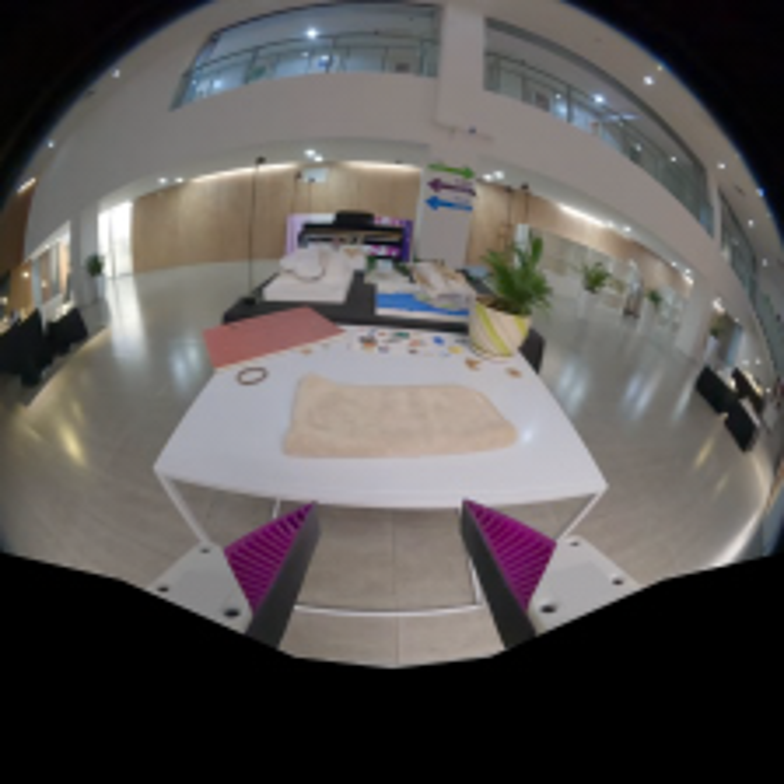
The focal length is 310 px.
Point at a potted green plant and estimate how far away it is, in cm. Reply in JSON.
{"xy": [509, 299], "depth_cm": 72.8}
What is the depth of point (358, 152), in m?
3.556
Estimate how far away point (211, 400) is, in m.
0.542
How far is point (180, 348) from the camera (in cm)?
236.0
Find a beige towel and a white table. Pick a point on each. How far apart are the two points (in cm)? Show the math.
Beige towel: at (390, 418), depth ≈ 53.9 cm
White table: at (246, 460), depth ≈ 43.6 cm
Offset across the image ≈ 23.4 cm
Depth offset = 53.9 - 43.6 = 10.3 cm
Distance = √(offset across the image² + depth offset²) = √(23.4² + 10.3²) = 25.6 cm
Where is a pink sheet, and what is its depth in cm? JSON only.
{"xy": [267, 341], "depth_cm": 75.7}
